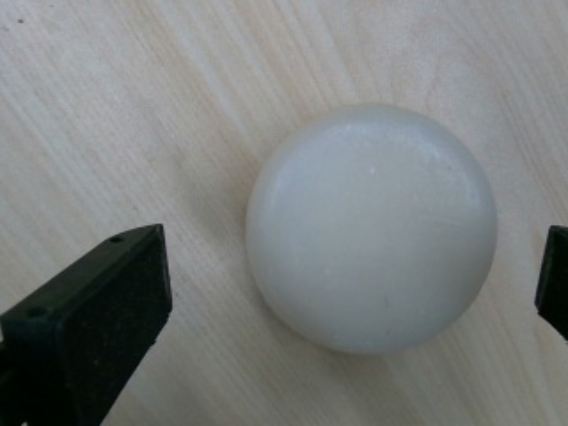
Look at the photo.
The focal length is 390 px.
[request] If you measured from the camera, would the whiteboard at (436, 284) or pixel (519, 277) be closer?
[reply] I don't see any whiteboard in this image.
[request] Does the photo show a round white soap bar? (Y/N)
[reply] Y
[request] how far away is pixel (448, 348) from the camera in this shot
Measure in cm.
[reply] 14 cm
